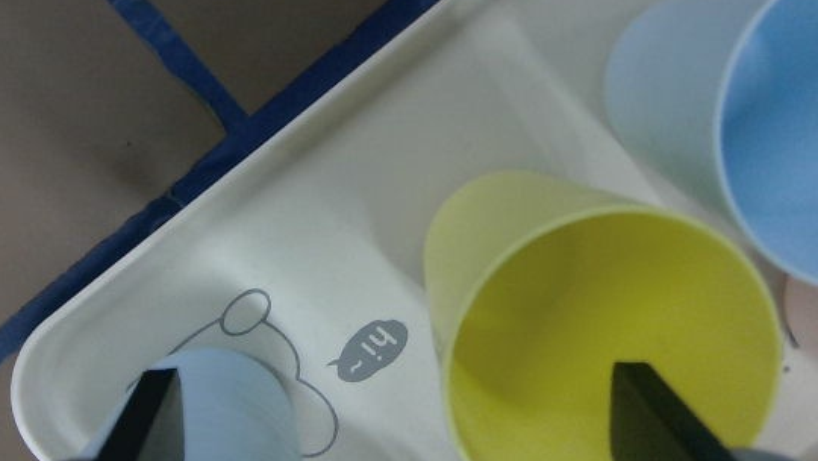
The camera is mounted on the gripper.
<question>If a printer prints this photo starting from its bottom edge, which of the yellow cup at 556,278 or the light blue cup at 712,73 gets printed first?
[A] the yellow cup
[B] the light blue cup</question>
<answer>A</answer>
<question>Moving the yellow cup at 556,278 the greatest distance sideways to touch a side border, which border, right or left, would it touch?
[A] right
[B] left</question>
<answer>B</answer>
<question>Which of the light blue cup at 712,73 or the yellow cup at 556,278 could a straight wire from the camera reach using the shorter length?
[A] the light blue cup
[B] the yellow cup</question>
<answer>A</answer>
